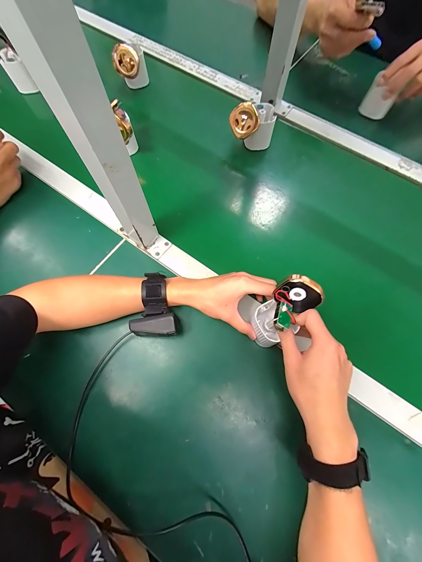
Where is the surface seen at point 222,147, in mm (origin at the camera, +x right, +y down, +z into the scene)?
(28, -316, 563)

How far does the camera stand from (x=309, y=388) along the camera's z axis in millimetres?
260

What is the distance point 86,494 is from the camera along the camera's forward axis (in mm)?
300

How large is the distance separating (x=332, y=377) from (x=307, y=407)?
4.3cm

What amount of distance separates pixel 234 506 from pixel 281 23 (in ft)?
2.493

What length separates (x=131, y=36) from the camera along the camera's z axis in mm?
686

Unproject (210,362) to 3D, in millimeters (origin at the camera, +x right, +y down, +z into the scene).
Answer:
(0, 125, 367)

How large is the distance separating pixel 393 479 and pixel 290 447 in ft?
0.448

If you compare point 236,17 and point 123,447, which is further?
point 236,17

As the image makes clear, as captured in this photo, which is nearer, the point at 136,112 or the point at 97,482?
the point at 97,482

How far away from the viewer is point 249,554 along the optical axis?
0.935ft

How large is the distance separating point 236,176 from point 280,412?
481 mm

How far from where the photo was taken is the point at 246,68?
2.835ft

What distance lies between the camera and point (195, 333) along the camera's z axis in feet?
1.227

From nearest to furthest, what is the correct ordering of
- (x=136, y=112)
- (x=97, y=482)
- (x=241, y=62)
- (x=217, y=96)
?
1. (x=97, y=482)
2. (x=217, y=96)
3. (x=136, y=112)
4. (x=241, y=62)

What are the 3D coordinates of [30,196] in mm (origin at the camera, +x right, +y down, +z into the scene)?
(-356, -167, 470)

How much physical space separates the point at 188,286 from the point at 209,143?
0.393m

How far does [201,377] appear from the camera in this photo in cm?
36.3

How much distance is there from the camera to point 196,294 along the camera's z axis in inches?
13.41

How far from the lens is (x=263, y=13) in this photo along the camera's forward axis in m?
0.685

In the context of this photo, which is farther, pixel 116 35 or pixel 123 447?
pixel 116 35

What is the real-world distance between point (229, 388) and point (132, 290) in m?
0.204

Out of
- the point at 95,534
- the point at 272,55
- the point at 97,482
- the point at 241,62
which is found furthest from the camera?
the point at 241,62
